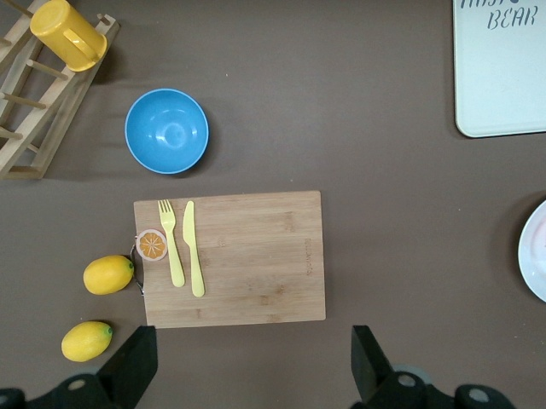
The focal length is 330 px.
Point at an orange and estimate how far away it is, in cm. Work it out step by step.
Location: (150, 240)
Opposite edges: (151, 229), (151, 260)
Size in the image = 260 - 229 = 31 px
Real size: about 5.5 cm
Depth = focal length * real size / size in the image = 330 * 5.5 / 31 = 58.5 cm
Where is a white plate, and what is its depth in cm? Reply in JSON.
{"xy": [531, 251], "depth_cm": 58.4}
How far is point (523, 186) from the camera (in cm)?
58.8
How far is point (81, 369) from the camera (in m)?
0.619
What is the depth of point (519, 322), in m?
0.612
